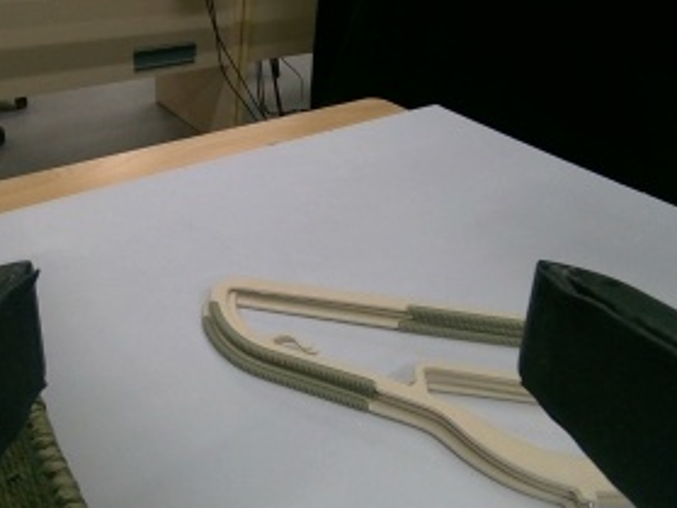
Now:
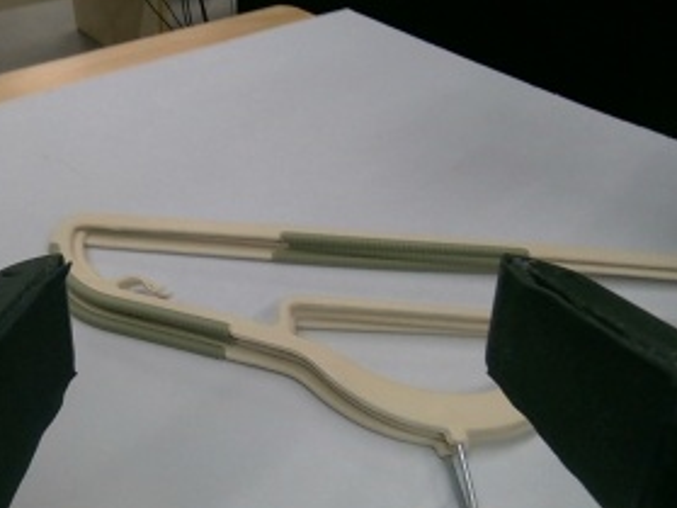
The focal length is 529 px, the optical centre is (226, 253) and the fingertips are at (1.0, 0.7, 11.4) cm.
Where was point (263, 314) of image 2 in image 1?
[397, 375]
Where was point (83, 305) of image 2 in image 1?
[243, 355]
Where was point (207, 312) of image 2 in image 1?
[351, 369]
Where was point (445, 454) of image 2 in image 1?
out of view
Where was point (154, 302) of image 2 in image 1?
[305, 357]
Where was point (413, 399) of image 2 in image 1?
[544, 460]
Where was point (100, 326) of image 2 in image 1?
[259, 376]
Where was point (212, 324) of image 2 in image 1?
[358, 379]
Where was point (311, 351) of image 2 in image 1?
[448, 410]
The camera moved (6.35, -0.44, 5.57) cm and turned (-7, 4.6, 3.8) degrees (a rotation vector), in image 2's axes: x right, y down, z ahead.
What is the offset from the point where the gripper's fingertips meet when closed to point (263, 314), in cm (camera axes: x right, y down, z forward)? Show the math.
Same point in image 1: (397, 375)
Lens distortion: small
Without the rotation = (397, 375) rotated by (7, -4.6, -3.8) degrees = (354, 297)
Disparity in x = 354 - 263 = 91 px
Pixels from centre = 354 - 226 = 128 px
Depth = (focal length * move right - pixels from centre * move ahead) / disparity = (529 * 6.35 - 128 * 5.57) / 91 = (3359.15 - 712.96) / 91 = 2646.19 / 91 = 29.1 cm
Right of the camera = (x - centre x) * depth / focal length = (263 - 226) * 29.1 / 529 = 2.0 cm
Down from the camera = (y - centre y) * depth / focal length = (314 - 253) * 29.1 / 529 = 3.4 cm
From the fingertips = (right, down, depth) - fingertips = (2.0, 3.4, 29.1) - (1.0, 0.7, 11.4) = (1.0, 2.7, 17.7) cm
Between the fingers? no
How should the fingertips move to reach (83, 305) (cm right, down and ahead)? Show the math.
Same point in image 1: (243, 355)
Lens distortion: small
Without the rotation = (243, 355) rotated by (7, -4.6, -3.8) degrees = (205, 289)
Disparity in x = 205 - 83 = 122 px
Pixels from centre = 205 - 226 = -21 px
Depth = (focal length * move right - pixels from centre * move ahead) / disparity = (529 * 6.35 - (-21) * 5.57) / 122 = (3359.15 - (-116.97)) / 122 = 3476.12 / 122 = 28.5 cm
Right of the camera = (x - centre x) * depth / focal length = (83 - 226) * 28.5 / 529 = -7.7 cm
Down from the camera = (y - centre y) * depth / focal length = (305 - 253) * 28.5 / 529 = 2.8 cm
From the fingertips = (right, down, depth) - fingertips = (-7.7, 2.8, 28.5) - (1.0, 0.7, 11.4) = (-8.7, 2.1, 17.1) cm
Between the fingers? no
